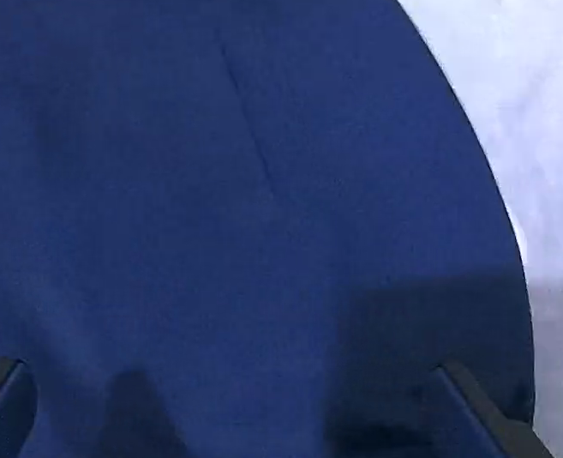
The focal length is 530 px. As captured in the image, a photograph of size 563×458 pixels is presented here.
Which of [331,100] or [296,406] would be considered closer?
[296,406]

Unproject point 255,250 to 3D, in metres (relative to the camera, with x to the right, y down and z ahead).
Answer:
(-0.008, 0.007, 0.165)

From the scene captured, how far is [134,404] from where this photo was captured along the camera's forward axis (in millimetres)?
137

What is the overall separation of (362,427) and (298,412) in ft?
0.060

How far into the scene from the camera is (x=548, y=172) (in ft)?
0.650

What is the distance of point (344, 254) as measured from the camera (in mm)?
164

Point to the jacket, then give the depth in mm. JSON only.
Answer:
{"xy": [86, 189], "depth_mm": 173}

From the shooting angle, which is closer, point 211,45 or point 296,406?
point 296,406

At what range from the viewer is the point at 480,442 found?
8.5 cm

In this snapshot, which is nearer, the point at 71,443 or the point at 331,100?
the point at 71,443

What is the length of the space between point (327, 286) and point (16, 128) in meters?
0.134

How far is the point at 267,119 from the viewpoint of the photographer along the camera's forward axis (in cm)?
19.3

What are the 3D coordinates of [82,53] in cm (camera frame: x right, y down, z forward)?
(-8.7, -7.8, 21.4)

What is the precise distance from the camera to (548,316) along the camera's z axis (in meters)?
0.163

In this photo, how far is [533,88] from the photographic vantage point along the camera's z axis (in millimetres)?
227

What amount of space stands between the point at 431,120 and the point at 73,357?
5.88 inches

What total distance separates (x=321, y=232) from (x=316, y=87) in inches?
2.59

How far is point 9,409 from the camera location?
8.9 cm
